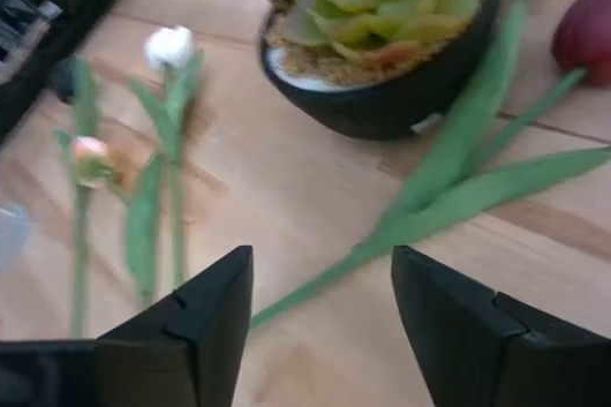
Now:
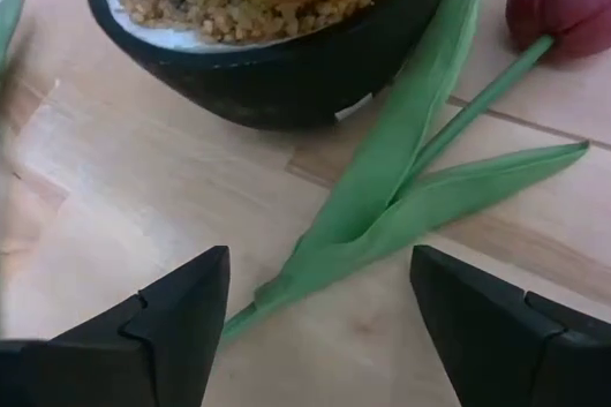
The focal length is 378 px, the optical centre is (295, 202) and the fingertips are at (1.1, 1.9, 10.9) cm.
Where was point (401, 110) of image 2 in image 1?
[457, 125]
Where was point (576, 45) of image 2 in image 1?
[610, 72]
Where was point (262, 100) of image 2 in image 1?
[361, 120]
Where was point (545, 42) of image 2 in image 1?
[579, 71]
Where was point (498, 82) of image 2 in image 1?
[541, 101]
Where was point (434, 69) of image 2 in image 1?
[479, 97]
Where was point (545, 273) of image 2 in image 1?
[573, 244]
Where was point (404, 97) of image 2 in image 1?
[458, 115]
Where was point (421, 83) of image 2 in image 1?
[470, 106]
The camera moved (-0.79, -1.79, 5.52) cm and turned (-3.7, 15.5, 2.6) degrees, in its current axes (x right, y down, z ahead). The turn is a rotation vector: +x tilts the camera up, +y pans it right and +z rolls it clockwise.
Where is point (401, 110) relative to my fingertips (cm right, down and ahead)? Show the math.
In image 1: (457, 125)
Lens distortion: small
With the camera's turn undone = (457, 125) rotated by (3.7, -15.5, -2.6) degrees = (344, 101)
Parallax in x = 344 - 401 = -57 px
Pixels from centre = 344 - 295 = 49 px
Depth = (focal length * move right - pixels from centre * move ahead) / parallax = (378 * (-0.79) - 49 * 5.52) / (-57) = (-298.62 - 270.48) / (-57) = -569.1 / (-57) = 10.0 cm
Right of the camera = (x - centre x) * depth / focal length = (401 - 295) * 10.0 / 378 = 2.8 cm
Down from the camera = (y - centre y) * depth / focal length = (110 - 202) * 10.0 / 378 = -2.4 cm
Offset = (right, down, depth) - fingertips = (2.8, -2.4, 10.0) - (1.1, 1.9, 10.9) = (1.7, -4.3, -0.9) cm
Between the fingers? no
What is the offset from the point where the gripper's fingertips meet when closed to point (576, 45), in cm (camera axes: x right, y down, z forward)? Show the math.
In image 1: (610, 72)
Lens distortion: small
With the camera's turn undone = (610, 72) rotated by (3.7, -15.5, -2.6) degrees = (465, 57)
Parallax in x = 465 - 576 = -111 px
Pixels from centre = 465 - 295 = 170 px
Depth = (focal length * move right - pixels from centre * move ahead) / parallax = (378 * (-0.79) - 170 * 5.52) / (-111) = (-298.62 - 938.4) / (-111) = -1237.02 / (-111) = 11.1 cm
Right of the camera: about 8.4 cm
Down from the camera: about -4.7 cm
Offset = (right, down, depth) - fingertips = (8.4, -4.7, 11.1) - (1.1, 1.9, 10.9) = (7.3, -6.6, 0.2) cm
Between the fingers? no
